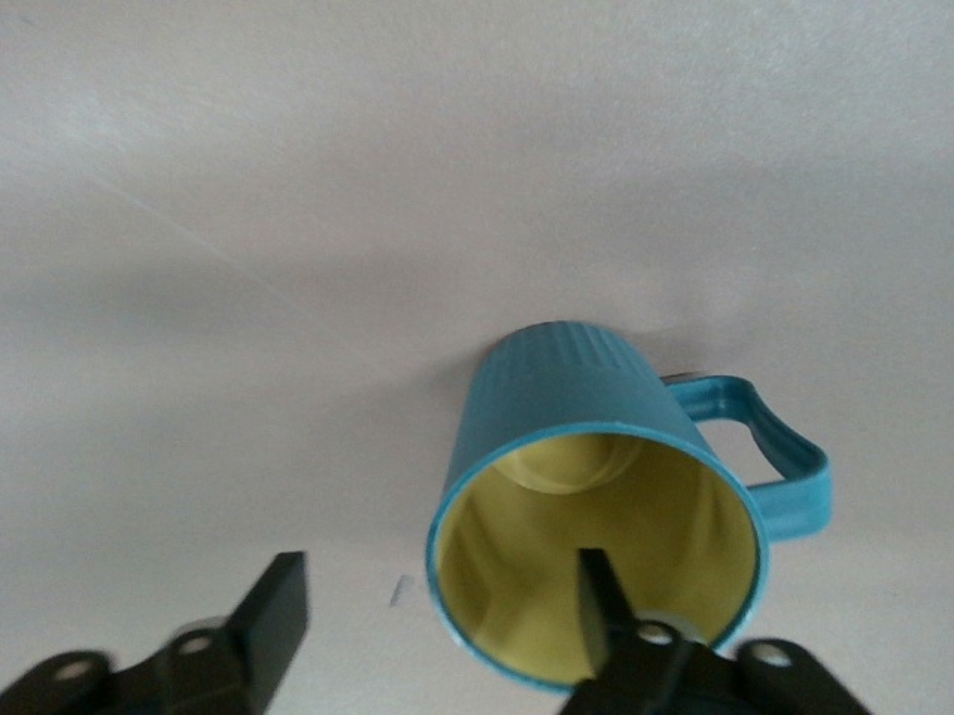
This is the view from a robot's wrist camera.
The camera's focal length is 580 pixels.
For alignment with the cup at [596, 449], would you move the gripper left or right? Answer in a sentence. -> For alignment with the cup at [596, 449], the direction of travel is right.
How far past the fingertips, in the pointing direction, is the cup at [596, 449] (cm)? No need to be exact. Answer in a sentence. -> Ignoring sideways offset, the cup at [596, 449] is ahead of the fingertips along the approach axis by 6 centimetres.
